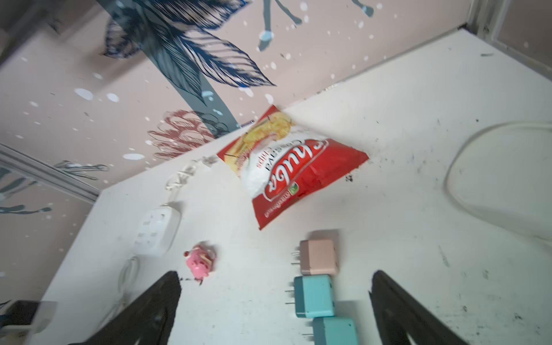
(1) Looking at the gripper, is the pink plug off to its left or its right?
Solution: right
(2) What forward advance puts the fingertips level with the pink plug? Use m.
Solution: roughly 0.114 m
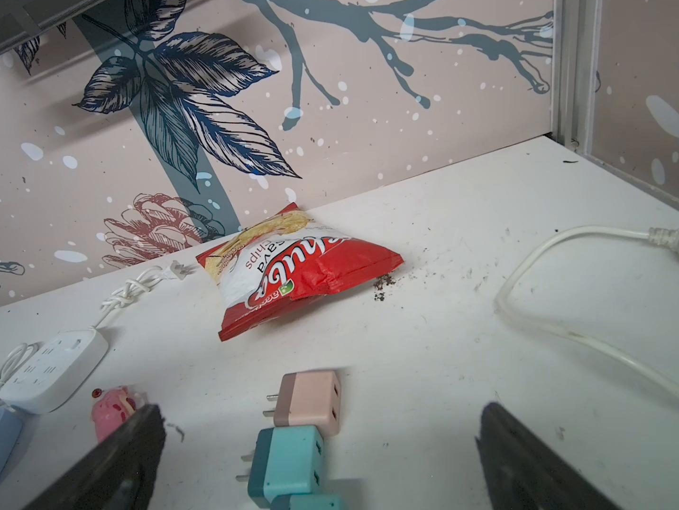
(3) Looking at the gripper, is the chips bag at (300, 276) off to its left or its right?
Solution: left
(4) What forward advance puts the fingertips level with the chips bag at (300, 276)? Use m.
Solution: roughly 0.193 m
